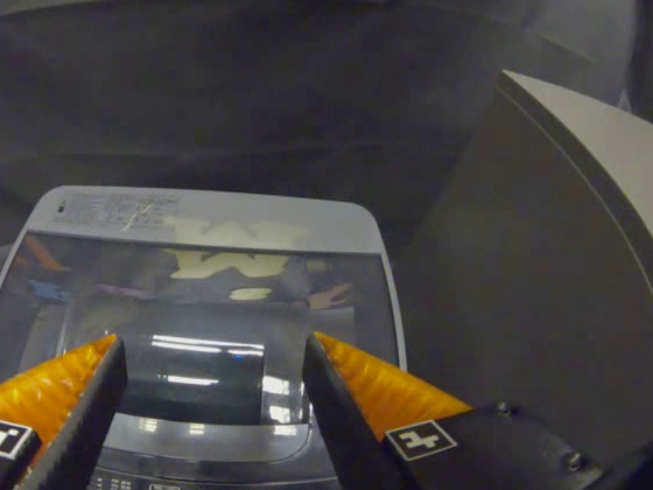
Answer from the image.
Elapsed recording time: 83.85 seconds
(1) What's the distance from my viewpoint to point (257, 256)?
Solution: Around 325 mm
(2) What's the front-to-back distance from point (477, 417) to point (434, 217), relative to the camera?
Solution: Around 293 mm
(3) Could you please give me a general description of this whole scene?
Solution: The view looks down past two black and orange gripper fingers at a grey top-loading washing machine with a dark, glossy lid that reflects bright lights. Dark sheeting or fabric hangs behind it, and a large dark panel with a lighter top edge stands to the right.
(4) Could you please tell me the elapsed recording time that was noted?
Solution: The noted elapsed recording time is 83.85 seconds.
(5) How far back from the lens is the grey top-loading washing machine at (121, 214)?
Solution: Around 302 mm
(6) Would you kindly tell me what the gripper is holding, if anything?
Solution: The gripper does not appear to be holding anything, as the space between its two fingers is empty.
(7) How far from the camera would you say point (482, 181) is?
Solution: Around 307 mm
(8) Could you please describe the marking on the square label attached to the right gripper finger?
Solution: It is a black-and-white marker with a blocky white pattern on a black background and a white border.
